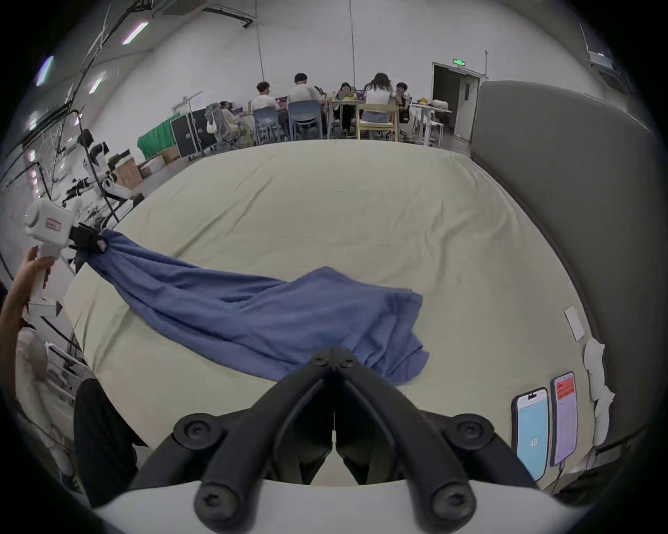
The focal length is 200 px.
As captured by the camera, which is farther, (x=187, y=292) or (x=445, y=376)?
(x=187, y=292)

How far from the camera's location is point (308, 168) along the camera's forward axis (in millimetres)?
702

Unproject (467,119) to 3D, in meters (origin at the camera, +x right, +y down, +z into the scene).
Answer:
(4.026, -4.485, 3.954)

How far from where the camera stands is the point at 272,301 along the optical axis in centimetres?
28.5

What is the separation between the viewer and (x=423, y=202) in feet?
1.615

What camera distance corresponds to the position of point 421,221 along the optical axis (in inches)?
16.93

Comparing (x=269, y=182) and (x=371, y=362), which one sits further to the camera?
(x=269, y=182)

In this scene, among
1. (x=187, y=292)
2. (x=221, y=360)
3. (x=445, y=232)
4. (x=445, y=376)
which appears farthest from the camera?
(x=445, y=232)

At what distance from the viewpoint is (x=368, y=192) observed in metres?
0.533

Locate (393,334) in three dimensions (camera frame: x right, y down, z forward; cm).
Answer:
(7.6, 8.6, 23.7)

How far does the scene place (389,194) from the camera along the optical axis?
0.523 m

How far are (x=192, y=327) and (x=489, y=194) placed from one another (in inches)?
36.46

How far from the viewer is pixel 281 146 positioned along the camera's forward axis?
1042 millimetres

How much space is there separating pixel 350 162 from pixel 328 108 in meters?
2.983

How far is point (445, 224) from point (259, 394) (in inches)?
19.70

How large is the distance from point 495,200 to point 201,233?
93.8 centimetres

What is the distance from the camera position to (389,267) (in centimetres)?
34.1

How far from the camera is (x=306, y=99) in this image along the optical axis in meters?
2.151

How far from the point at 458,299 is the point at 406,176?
498 mm

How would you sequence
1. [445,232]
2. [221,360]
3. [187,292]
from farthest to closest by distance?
[445,232] → [187,292] → [221,360]

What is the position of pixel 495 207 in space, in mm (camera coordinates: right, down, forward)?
(526, -195, 485)

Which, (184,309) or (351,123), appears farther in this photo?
(351,123)

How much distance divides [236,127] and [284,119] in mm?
1019
